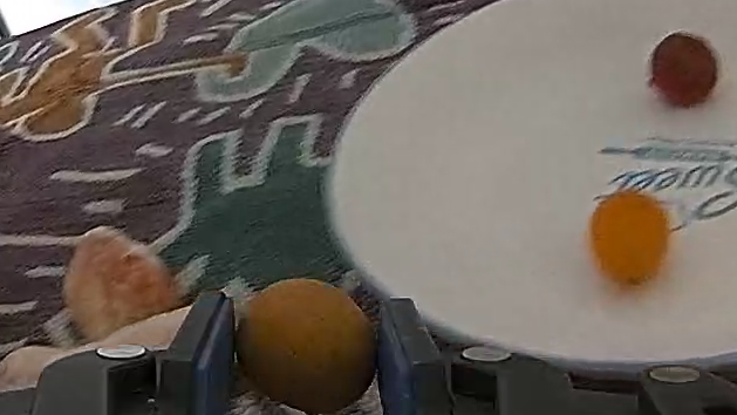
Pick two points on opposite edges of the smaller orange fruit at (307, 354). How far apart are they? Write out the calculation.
Physical span: about 2.0 cm
Endpoints: (307, 279), (307, 414)
Span in pixels = 414 - 279 = 135 px
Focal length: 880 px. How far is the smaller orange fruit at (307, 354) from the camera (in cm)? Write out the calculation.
Depth = focal length * physical span / span in pixels = 880 * 2.0 / 135 = 13.0 cm
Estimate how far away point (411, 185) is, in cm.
26.5
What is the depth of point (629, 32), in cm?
31.0
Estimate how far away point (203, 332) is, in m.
0.113
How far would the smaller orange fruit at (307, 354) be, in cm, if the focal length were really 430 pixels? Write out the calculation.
Depth = focal length * physical span / span in pixels = 430 * 2.0 / 135 = 6.4 cm
